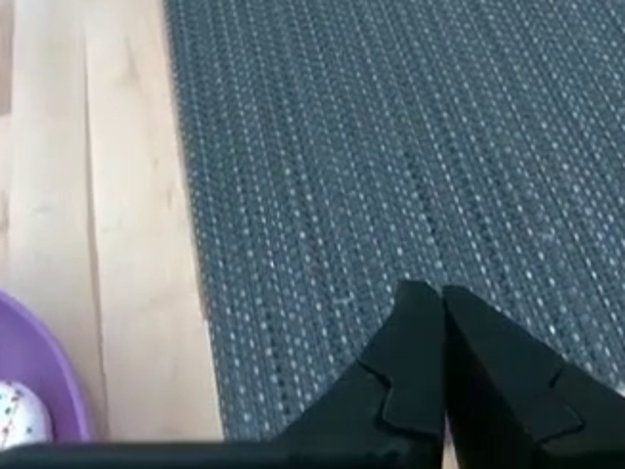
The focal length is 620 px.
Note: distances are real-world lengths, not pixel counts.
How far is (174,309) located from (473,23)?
17.6cm

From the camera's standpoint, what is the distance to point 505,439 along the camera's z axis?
68 mm

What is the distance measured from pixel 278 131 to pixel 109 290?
0.316ft

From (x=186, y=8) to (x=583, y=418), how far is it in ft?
1.03

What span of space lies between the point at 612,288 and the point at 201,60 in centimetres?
21.5

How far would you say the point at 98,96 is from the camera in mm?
319

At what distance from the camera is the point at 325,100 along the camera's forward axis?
0.28 meters

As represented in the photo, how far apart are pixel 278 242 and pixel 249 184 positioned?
0.03 meters

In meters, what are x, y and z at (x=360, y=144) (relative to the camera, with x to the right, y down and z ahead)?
(0.021, -0.038, 0.260)

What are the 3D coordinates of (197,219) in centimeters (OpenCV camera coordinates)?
(-4.7, -0.7, 27.0)

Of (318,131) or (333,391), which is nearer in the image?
(333,391)

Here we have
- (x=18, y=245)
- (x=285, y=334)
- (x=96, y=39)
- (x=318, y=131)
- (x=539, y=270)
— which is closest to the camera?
(x=539, y=270)

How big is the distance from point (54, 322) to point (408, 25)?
0.20 metres

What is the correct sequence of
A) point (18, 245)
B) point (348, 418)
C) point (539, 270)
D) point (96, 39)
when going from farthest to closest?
1. point (96, 39)
2. point (18, 245)
3. point (539, 270)
4. point (348, 418)

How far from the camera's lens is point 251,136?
0.916ft

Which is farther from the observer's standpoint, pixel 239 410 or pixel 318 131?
pixel 318 131

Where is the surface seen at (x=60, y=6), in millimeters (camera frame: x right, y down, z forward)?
(-140, -128, 360)

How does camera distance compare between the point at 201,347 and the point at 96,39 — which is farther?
the point at 96,39

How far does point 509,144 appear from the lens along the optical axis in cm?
23.8

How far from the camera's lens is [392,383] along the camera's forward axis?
0.07 metres

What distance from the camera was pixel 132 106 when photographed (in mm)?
310

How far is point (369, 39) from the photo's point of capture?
283 mm

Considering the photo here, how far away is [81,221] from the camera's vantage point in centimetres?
28.9
